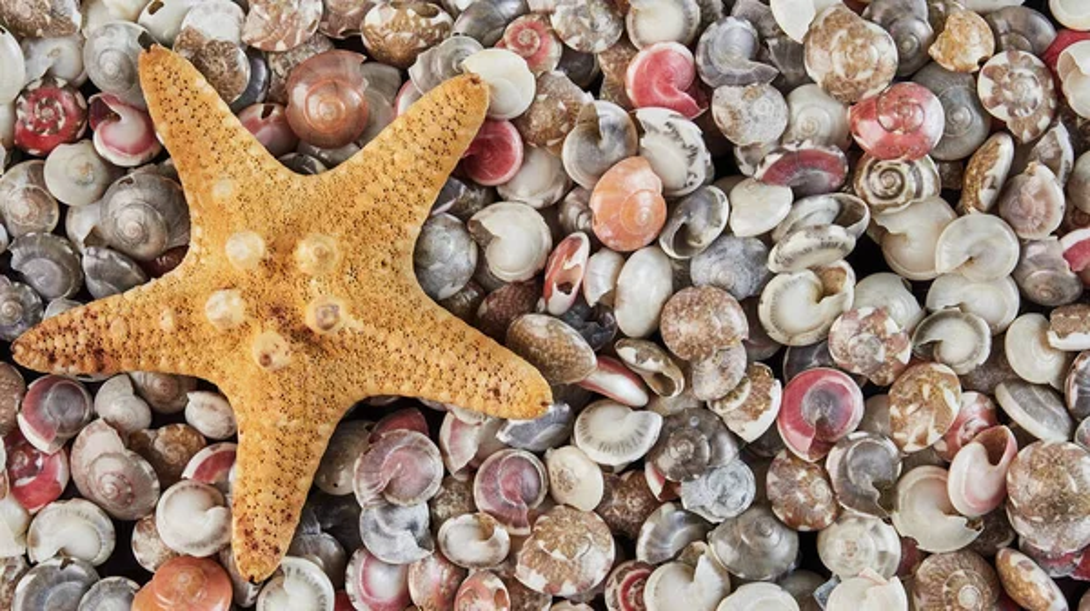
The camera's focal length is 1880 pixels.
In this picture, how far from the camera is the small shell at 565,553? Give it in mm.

275

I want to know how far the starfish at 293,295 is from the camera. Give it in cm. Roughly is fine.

26

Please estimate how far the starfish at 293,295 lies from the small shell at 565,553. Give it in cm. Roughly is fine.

5

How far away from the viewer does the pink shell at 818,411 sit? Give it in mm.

273

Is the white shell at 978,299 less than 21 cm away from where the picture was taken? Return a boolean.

False

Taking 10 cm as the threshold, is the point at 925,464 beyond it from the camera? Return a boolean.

True

